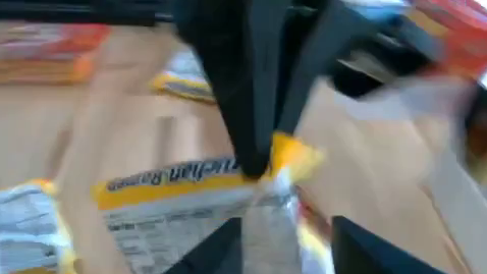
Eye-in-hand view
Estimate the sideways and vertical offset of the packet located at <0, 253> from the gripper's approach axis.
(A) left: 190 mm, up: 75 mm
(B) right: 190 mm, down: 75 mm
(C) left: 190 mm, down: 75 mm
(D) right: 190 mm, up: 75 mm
C
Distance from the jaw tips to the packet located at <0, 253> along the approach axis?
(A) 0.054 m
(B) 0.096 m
B
